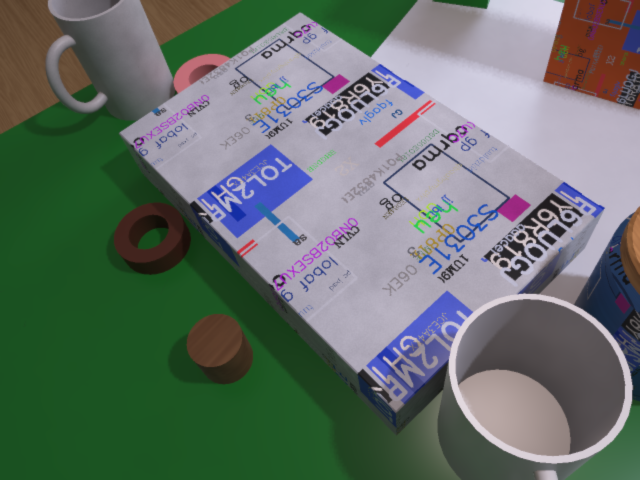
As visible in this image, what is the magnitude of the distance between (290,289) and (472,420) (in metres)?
0.15

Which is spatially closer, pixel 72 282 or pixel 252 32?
pixel 72 282

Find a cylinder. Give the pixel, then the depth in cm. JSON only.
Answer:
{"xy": [220, 348], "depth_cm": 38.4}

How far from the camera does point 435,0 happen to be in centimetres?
59.2

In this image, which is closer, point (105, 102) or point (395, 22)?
point (105, 102)

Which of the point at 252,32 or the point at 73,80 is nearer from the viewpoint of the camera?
the point at 252,32

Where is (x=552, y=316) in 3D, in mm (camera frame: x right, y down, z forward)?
(121, 40, 307)

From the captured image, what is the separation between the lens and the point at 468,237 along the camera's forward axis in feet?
1.26

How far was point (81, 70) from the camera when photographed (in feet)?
6.40

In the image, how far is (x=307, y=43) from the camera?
503 mm

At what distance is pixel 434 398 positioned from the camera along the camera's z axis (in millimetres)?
385

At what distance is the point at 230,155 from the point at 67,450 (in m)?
0.23

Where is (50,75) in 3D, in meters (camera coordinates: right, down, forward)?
(-0.218, -0.133, 0.479)

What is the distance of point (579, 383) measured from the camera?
1.085ft

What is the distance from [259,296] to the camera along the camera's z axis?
43.9 centimetres

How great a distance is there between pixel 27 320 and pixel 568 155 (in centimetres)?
44.3

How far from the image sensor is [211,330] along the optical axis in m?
0.39

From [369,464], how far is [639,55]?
0.36 meters
